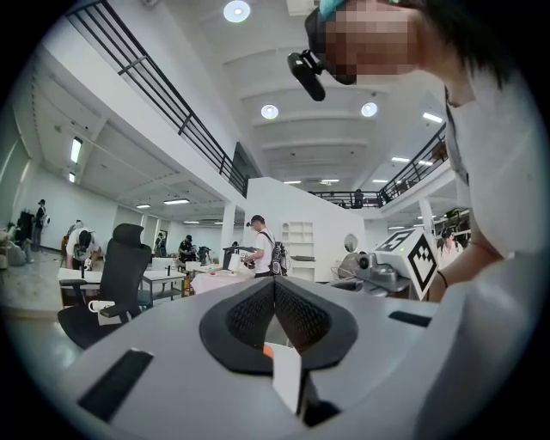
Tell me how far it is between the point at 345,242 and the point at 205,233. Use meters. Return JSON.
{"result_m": 5.775}
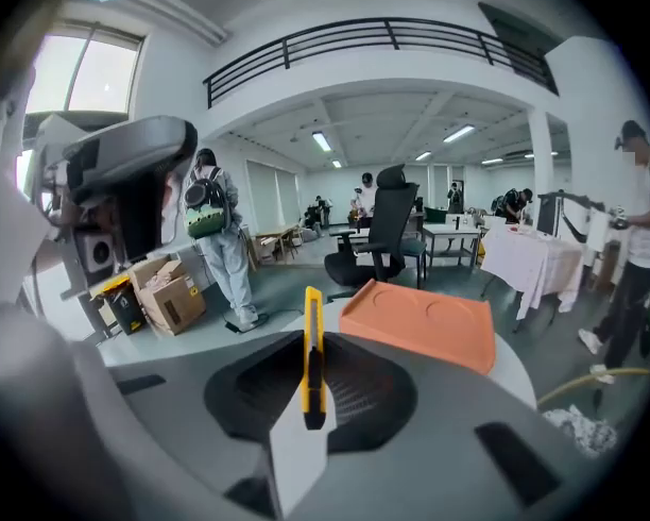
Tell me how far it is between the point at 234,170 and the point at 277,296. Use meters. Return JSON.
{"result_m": 2.670}
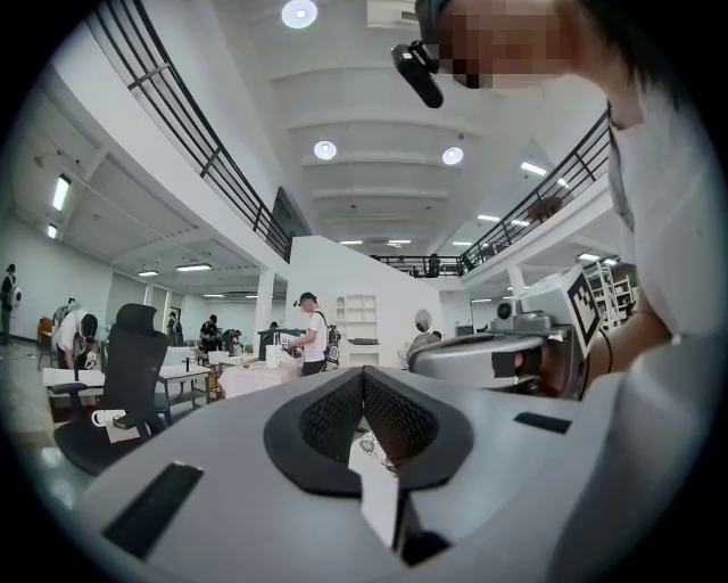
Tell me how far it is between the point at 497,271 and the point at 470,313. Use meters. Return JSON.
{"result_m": 2.559}
